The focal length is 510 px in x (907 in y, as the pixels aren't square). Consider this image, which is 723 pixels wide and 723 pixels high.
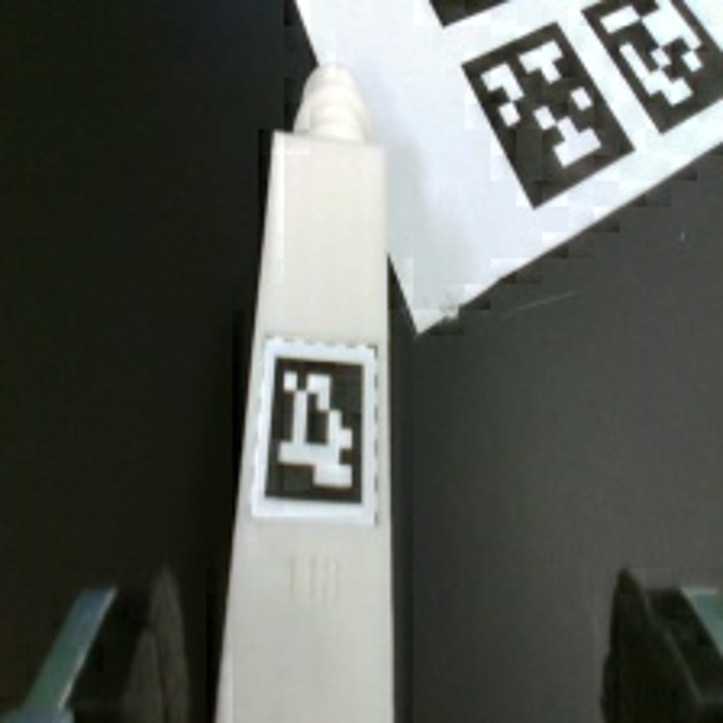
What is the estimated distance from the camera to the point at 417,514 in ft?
0.445

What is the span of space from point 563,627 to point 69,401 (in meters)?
0.135

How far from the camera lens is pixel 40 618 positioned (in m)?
0.120

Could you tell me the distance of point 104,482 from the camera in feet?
0.437

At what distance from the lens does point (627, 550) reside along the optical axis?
136 mm

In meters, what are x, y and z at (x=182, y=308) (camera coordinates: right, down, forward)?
(-0.055, -0.008, 0.154)

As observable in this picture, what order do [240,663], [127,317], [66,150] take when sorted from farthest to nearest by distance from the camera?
1. [66,150]
2. [127,317]
3. [240,663]

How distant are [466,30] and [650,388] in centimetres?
10.8

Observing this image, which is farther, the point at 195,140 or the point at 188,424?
the point at 195,140

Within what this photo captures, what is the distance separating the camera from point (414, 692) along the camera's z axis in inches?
4.73

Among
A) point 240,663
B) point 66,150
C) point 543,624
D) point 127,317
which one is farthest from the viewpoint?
point 66,150

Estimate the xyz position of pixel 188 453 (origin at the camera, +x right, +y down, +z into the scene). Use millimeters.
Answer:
(-48, 15, 137)

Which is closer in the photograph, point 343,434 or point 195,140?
point 343,434

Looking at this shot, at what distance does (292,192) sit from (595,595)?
0.319ft

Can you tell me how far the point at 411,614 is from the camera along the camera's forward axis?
0.126m

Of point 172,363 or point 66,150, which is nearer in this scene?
point 172,363

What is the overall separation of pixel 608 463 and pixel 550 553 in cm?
2.6

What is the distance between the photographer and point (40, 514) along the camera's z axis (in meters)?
0.129

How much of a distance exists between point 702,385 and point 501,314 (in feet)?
0.201

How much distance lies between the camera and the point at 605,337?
0.160m

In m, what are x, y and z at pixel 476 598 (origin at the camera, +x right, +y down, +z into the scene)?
(0.028, 0.035, 0.129)

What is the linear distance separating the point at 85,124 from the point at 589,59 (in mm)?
192

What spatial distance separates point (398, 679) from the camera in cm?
12.1
